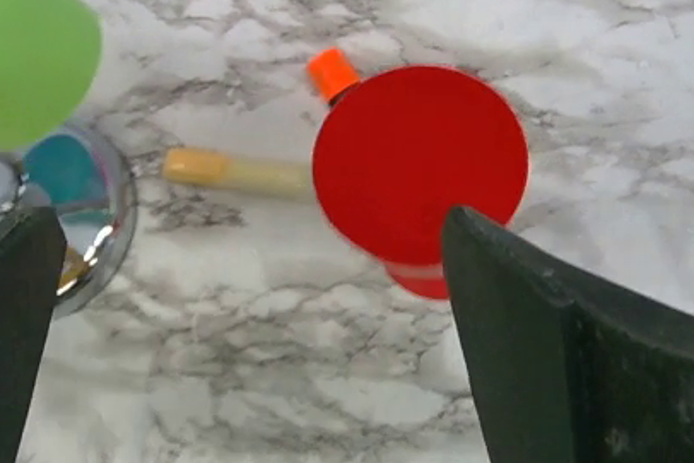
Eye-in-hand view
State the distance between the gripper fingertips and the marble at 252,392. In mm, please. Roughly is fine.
298 mm
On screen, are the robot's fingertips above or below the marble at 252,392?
above
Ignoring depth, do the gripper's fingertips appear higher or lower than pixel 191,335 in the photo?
higher
